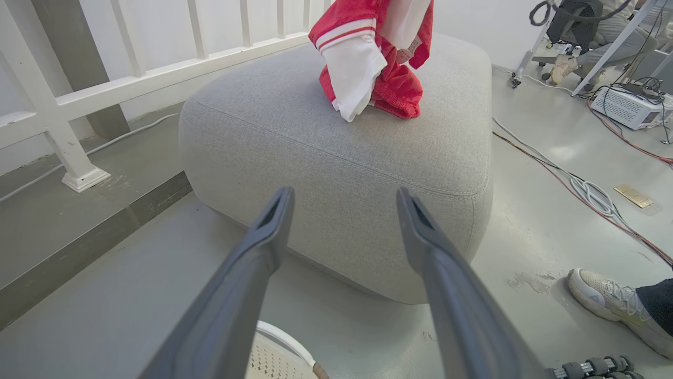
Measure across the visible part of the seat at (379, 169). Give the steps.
Real size ≈ 51.7 cm
Endpoints: (186, 173), (492, 167)
Size in the image = √((492 − 186)² + (173 − 167)²) = 306 px
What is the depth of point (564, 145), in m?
1.253
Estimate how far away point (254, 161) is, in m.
0.384
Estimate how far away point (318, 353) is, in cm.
44.5
